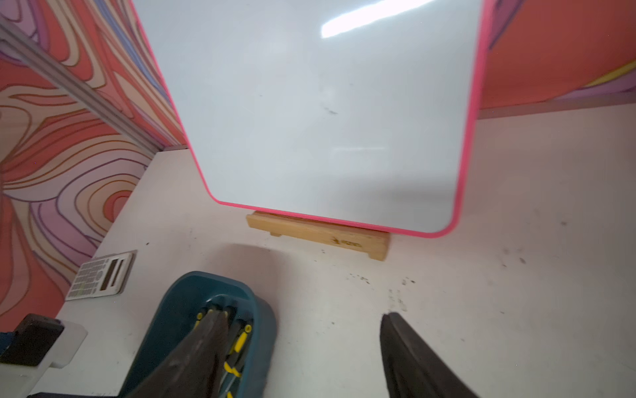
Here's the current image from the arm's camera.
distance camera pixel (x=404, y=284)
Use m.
0.253 meters.
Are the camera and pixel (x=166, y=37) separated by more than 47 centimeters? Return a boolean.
False
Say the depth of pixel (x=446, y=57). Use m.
0.150 meters.
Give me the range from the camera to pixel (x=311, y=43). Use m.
0.185 meters.
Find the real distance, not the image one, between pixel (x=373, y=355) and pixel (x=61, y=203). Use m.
0.758 meters.
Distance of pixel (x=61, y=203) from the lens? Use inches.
21.5 inches.
